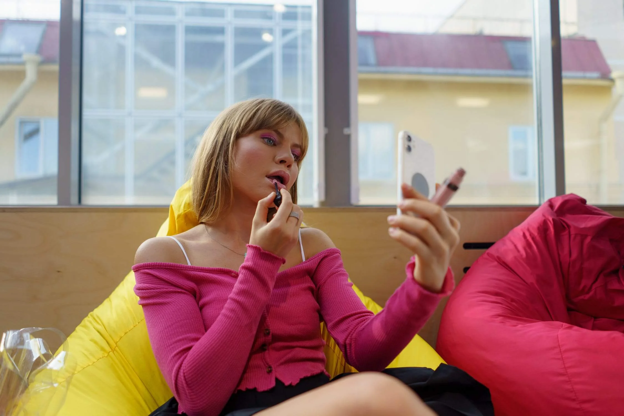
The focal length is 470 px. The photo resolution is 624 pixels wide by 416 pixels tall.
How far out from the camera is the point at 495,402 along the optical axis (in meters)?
1.16

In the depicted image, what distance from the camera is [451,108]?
7.01 ft

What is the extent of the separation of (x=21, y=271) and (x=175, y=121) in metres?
0.79

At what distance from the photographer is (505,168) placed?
2189mm

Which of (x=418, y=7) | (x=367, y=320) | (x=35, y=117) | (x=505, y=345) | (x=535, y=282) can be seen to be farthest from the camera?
(x=418, y=7)

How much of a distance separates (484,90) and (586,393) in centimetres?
150

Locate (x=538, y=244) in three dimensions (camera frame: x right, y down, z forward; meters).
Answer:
(0.75, 0.12, 1.55)

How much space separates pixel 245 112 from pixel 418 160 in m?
0.50

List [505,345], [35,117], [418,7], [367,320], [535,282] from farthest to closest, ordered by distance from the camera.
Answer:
[418,7] > [35,117] > [535,282] > [505,345] > [367,320]

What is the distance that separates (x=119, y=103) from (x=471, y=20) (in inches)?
63.7

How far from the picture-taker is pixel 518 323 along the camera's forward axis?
4.10ft

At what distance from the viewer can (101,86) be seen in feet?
6.12

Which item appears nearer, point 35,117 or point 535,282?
point 535,282

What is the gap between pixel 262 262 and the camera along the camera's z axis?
0.88 meters

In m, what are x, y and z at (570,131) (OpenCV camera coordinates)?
(1.26, -0.37, 2.27)

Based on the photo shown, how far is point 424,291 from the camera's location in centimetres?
75

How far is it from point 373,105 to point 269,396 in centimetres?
145

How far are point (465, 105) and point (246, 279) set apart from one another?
165cm

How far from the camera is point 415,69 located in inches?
83.1

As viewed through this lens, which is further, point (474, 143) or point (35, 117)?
point (474, 143)

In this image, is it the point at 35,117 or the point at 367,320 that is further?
the point at 35,117

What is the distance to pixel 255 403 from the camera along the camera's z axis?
34.5 inches

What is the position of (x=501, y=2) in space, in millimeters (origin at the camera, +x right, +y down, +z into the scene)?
(903, -978, 2225)
